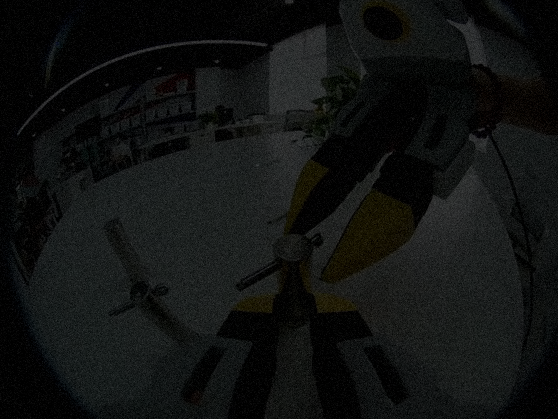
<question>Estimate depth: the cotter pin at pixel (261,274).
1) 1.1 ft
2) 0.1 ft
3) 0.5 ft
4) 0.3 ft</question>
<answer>4)</answer>
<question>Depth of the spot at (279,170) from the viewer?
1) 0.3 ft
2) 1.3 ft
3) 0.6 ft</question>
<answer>2)</answer>
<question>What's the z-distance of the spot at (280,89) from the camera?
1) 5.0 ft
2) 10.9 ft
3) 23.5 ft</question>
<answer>2)</answer>
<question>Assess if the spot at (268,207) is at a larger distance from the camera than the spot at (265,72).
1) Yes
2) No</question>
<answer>2)</answer>
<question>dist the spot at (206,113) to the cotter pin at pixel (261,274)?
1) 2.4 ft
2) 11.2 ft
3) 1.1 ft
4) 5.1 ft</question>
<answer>2)</answer>
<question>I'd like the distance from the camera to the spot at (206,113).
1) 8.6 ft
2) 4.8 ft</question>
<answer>1)</answer>
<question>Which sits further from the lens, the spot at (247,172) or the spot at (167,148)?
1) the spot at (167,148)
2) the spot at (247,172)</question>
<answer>1)</answer>
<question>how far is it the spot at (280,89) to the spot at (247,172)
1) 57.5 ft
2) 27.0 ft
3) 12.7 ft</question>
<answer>3)</answer>
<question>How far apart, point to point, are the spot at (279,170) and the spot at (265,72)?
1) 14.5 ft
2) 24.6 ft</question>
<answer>1)</answer>
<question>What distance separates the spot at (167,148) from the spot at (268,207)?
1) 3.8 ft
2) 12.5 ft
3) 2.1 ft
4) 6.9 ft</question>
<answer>2)</answer>
